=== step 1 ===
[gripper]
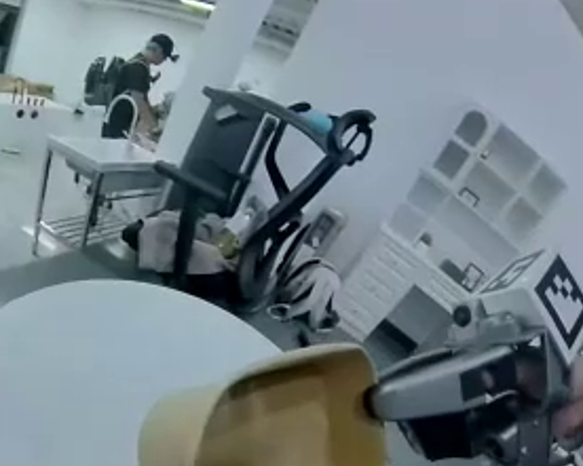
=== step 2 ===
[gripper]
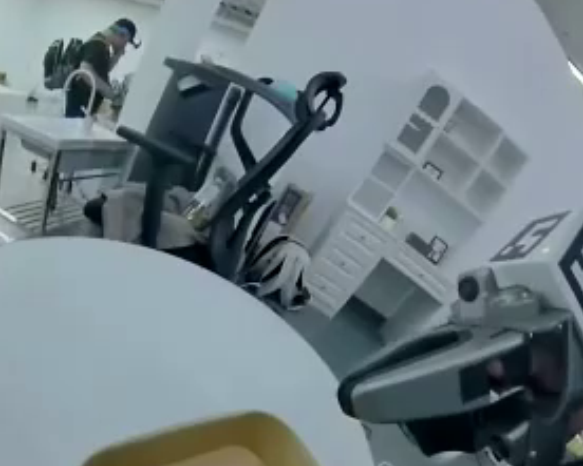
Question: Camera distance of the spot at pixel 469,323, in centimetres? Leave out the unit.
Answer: 22.1

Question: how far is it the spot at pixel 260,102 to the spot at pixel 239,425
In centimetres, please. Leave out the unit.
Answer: 151.6

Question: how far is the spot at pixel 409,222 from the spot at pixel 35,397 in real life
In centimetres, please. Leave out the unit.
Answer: 282.3

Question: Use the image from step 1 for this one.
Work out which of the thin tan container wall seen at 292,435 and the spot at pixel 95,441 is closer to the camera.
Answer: thin tan container wall seen at 292,435

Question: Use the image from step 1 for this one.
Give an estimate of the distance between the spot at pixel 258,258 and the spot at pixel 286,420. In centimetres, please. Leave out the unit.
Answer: 100.5

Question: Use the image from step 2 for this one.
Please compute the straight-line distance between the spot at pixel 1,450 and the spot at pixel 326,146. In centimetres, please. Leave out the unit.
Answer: 266.2

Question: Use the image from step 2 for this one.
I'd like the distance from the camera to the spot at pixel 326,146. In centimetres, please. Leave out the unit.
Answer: 261.3

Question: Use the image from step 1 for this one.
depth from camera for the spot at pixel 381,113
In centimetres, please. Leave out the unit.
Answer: 259.8

